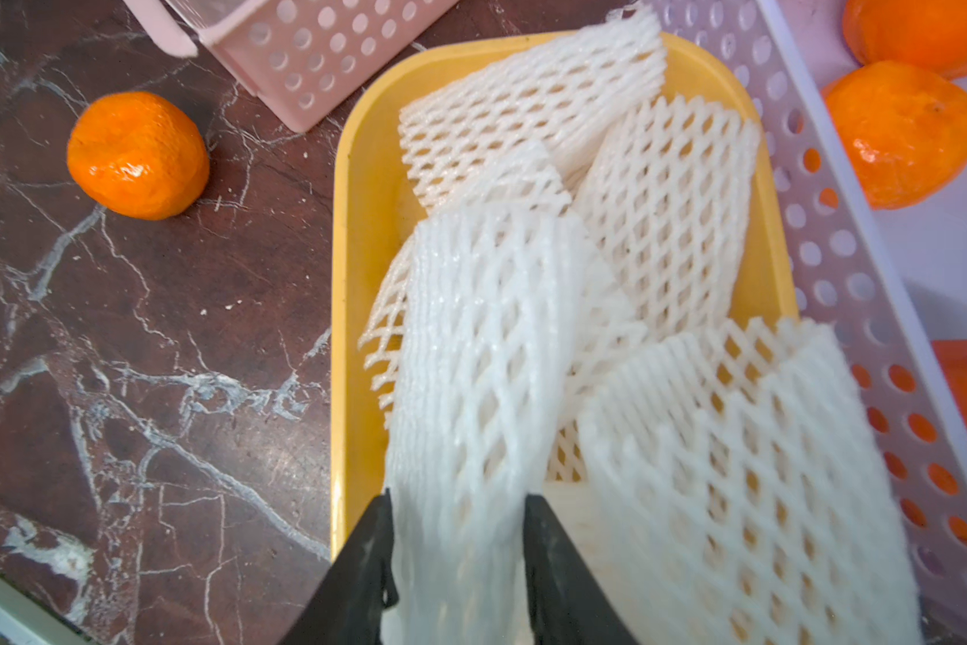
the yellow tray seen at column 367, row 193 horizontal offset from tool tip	left: 4.0 centimeters
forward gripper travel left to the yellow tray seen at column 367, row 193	10.6 centimeters
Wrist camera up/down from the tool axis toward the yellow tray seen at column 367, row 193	up
